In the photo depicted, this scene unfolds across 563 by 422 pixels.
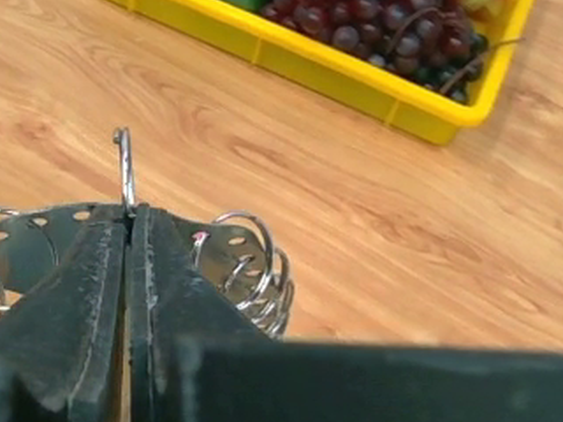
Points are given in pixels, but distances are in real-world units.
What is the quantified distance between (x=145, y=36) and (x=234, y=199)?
0.184m

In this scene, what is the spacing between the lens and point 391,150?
65.6cm

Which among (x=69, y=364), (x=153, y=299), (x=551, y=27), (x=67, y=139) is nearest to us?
(x=69, y=364)

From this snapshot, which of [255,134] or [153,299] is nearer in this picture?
[153,299]

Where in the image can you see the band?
[6,247]

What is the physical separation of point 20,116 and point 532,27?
48.4cm

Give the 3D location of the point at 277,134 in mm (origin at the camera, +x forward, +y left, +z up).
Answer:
(643, 5, 65)

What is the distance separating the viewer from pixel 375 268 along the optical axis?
598mm

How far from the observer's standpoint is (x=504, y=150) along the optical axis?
2.221ft

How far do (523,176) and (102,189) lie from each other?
342 millimetres

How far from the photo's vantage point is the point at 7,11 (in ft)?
2.151

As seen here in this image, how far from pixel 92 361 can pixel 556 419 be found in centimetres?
5.0

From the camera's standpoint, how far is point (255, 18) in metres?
0.616

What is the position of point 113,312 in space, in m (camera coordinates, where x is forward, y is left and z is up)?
(0.091, 0.020, -0.012)

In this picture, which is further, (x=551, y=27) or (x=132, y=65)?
(x=551, y=27)

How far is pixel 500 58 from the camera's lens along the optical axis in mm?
643

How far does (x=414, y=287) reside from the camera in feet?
1.958

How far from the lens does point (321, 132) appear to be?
651 millimetres
